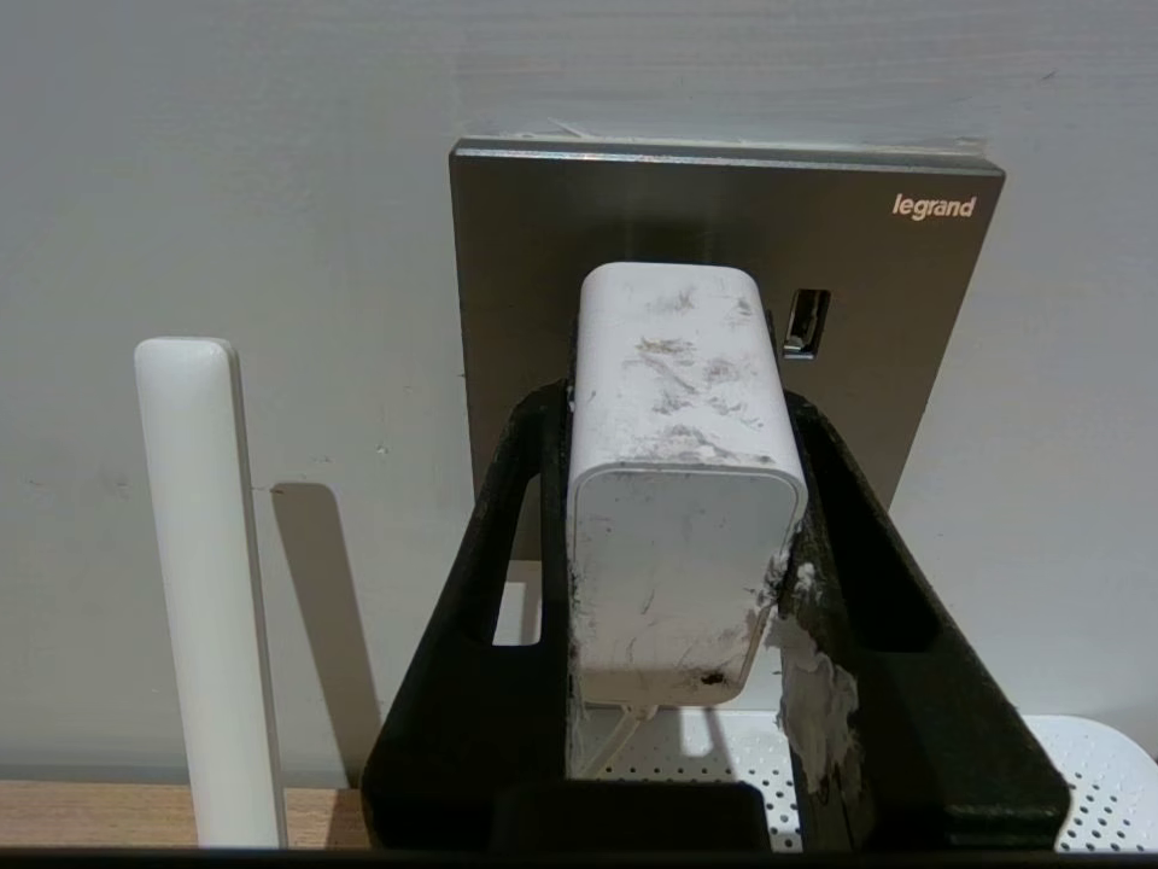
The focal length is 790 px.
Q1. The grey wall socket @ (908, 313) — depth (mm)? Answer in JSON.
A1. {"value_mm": 139}

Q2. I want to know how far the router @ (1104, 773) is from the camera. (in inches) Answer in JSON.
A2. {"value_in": 8.1}

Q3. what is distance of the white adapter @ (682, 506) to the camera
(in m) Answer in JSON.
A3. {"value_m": 0.100}

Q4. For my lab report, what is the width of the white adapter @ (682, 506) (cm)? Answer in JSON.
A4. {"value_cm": 3.0}

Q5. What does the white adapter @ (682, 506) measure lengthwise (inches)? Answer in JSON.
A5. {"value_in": 2.7}

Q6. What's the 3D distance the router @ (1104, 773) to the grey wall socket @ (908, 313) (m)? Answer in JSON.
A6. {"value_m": 0.151}

